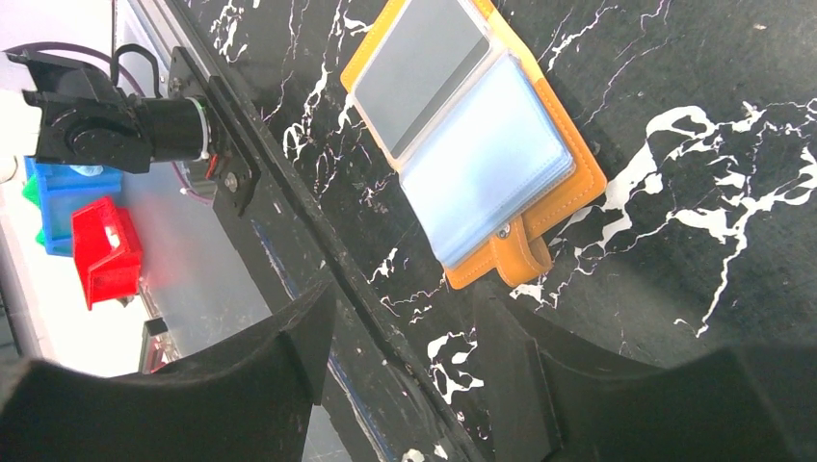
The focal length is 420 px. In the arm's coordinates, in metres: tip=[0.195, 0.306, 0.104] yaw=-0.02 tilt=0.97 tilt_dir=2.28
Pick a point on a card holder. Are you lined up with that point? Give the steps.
Card holder: pixel (512, 252)
Going straight down, the gripper lands at: (497, 255)
Error right in the picture ≈ 0.008 m
Error up in the picture ≈ 0.003 m
Picture right, in the arm's axes = (cos(yaw), sin(yaw)) = (cos(-0.02), sin(-0.02)) = (1.000, -0.020)
Picture up, in the arm's axes = (-sin(yaw), cos(yaw)) = (0.020, 1.000)
Move = error right × picture right + error up × picture up = 0.008 × (1.000, -0.020) + 0.003 × (0.020, 1.000) = (0.008, 0.003) m
Goal = tip + move = (0.195, 0.306) + (0.008, 0.003) = (0.203, 0.309) m
Length of the move = √(0.008² + 0.003²) = 0.009 m
Lined up (within 0.02 m)? 0.009 < 0.02, so yes
